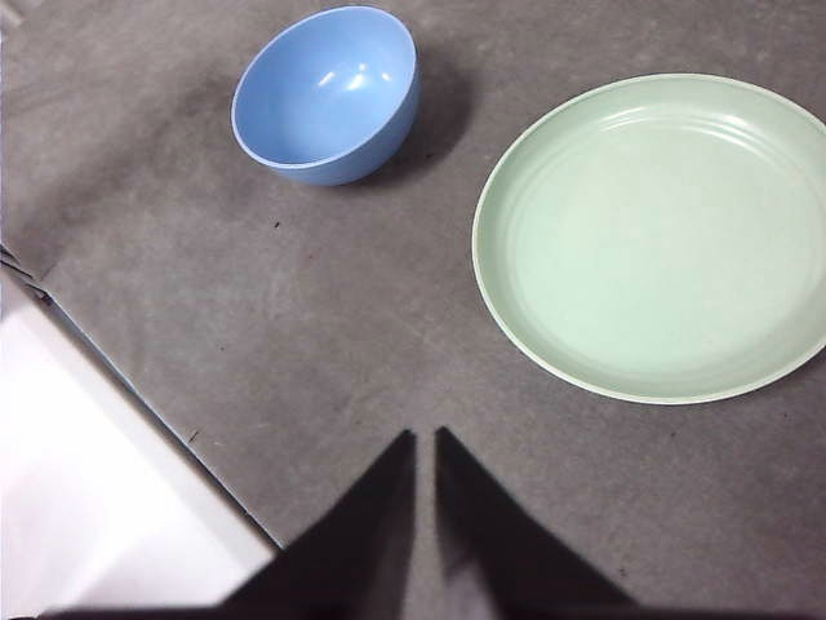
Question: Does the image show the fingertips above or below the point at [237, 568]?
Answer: The fingertips appear above the point at [237, 568] in the image.

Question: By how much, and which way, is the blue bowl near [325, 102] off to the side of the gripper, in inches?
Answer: Looks like 3in to the left.

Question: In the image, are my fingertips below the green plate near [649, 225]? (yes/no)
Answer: Yes.

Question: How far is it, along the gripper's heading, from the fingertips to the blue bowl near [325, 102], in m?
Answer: The blue bowl near [325, 102]: 0.38m.

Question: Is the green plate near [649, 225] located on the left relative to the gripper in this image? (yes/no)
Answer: no

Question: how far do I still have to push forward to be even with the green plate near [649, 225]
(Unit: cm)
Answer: About 23cm.

